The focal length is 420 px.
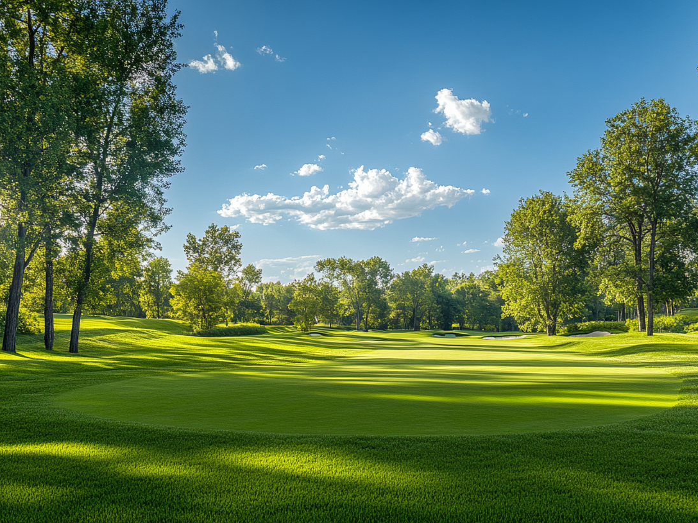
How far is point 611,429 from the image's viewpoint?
5.52 m

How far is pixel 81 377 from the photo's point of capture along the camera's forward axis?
13.3m

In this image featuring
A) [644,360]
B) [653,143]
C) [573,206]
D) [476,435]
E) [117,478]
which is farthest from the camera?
[573,206]

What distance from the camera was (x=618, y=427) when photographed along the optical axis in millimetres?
5650

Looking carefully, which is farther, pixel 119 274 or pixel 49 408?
pixel 119 274

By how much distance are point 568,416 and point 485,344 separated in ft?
121

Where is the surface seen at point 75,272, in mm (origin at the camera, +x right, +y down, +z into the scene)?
(-14538, 613, 24432)

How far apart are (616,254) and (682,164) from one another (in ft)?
33.7

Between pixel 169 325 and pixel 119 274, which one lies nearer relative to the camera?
pixel 119 274

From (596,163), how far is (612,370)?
24.6 m

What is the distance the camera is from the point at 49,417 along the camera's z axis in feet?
24.4

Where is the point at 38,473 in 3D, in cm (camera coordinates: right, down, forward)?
(-325, 225, 484)

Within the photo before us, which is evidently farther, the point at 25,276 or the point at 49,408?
the point at 25,276

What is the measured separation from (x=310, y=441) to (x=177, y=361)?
54.8 feet

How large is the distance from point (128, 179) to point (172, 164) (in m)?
2.41

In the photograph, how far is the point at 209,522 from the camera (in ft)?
11.6

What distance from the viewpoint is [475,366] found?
17.1 metres

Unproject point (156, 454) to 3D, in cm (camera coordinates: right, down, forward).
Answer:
(-225, 229, 528)

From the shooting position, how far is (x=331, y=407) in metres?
7.75

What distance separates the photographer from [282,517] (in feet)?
11.6

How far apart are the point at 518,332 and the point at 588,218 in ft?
103

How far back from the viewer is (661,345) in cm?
2280

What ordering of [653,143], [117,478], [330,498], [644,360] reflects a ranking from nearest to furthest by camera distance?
[330,498] < [117,478] < [644,360] < [653,143]
